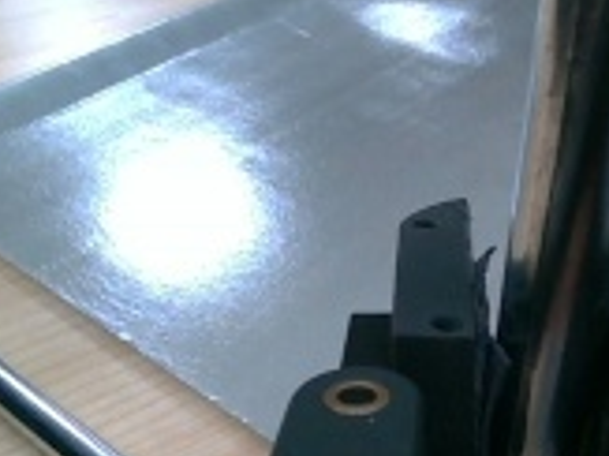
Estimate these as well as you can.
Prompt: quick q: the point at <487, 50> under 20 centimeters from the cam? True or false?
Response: False

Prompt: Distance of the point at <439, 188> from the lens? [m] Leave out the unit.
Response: 0.268

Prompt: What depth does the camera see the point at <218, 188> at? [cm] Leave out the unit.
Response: 27.7

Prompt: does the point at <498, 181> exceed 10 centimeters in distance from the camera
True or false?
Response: True

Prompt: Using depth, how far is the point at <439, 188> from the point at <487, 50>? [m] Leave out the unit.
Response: 0.107

